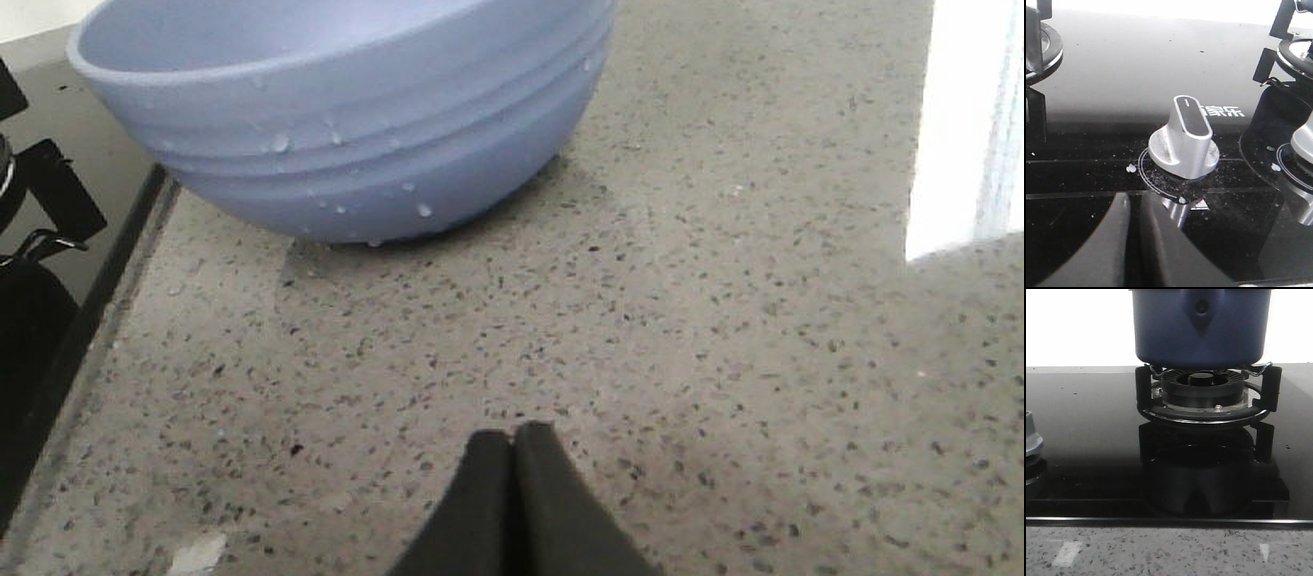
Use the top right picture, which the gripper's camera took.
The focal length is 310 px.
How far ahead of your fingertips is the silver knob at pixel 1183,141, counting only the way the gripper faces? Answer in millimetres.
55 millimetres.

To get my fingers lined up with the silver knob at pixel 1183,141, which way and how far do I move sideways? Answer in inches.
Right: 1.0 inches.

